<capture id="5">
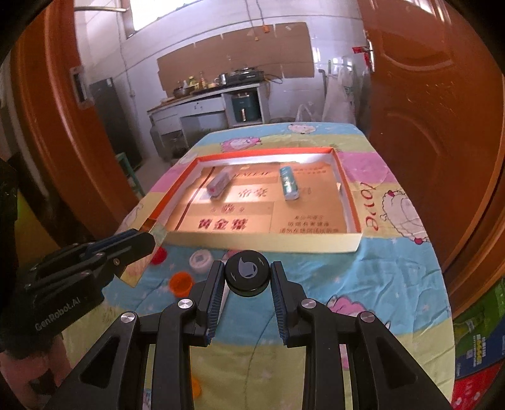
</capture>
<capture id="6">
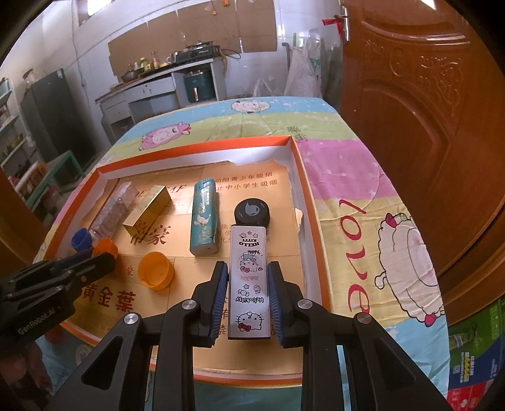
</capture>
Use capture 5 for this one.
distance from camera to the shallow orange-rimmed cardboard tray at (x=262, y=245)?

About 0.226 metres.

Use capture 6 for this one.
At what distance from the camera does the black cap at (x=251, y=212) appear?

Approximately 0.159 metres.

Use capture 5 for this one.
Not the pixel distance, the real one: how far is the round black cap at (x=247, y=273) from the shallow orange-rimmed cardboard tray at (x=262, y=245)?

~0.112 metres

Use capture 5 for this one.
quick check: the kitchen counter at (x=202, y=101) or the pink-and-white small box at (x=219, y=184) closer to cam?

That would be the pink-and-white small box.

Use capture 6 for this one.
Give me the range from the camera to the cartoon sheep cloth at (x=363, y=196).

Maybe 0.184 metres.

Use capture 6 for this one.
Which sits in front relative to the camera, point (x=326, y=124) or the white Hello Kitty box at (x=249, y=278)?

The white Hello Kitty box at (x=249, y=278) is the nearer one.

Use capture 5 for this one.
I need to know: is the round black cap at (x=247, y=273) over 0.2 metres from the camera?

No.

